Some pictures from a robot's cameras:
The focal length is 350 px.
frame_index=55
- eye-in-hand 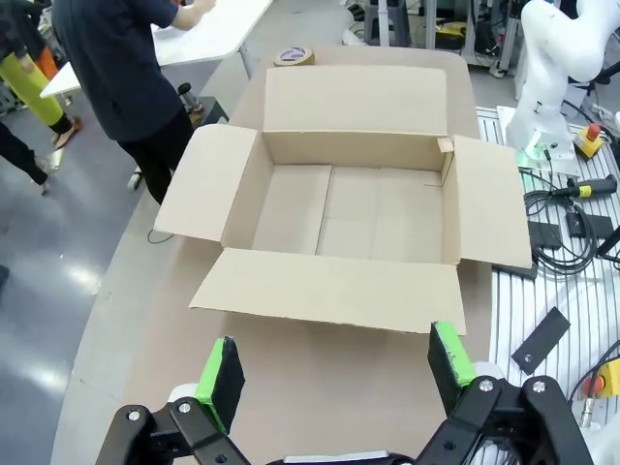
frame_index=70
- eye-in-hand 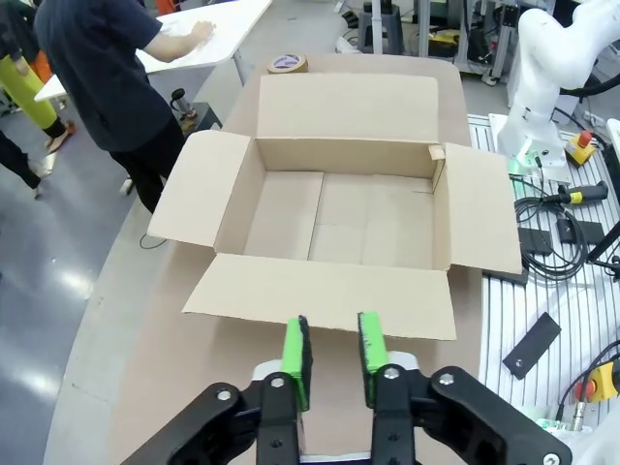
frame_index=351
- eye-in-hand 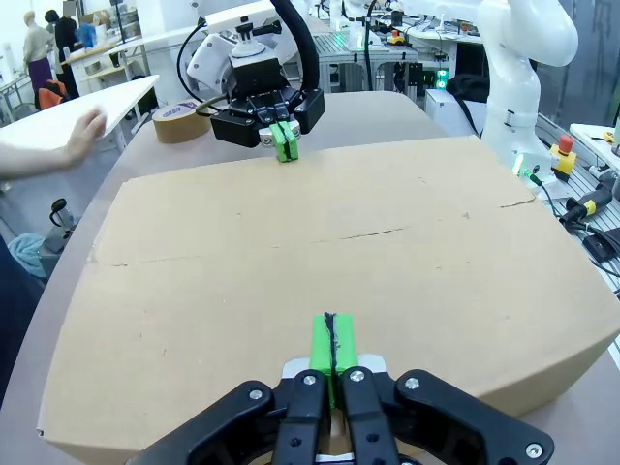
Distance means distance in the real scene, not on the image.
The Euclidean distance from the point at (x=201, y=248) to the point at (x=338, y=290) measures 10 cm.
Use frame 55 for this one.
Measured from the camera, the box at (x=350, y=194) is 66 cm away.
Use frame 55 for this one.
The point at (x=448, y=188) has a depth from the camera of 57 cm.
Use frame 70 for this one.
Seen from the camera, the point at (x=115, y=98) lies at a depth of 90 cm.
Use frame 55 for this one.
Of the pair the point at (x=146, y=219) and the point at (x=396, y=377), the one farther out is the point at (x=146, y=219).
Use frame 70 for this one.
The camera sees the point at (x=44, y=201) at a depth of 219 cm.
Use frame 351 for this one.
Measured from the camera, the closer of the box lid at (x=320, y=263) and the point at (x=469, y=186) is the box lid at (x=320, y=263).
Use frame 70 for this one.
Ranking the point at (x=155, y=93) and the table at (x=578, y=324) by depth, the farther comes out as the point at (x=155, y=93).
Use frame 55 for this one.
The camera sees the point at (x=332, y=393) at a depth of 49 cm.
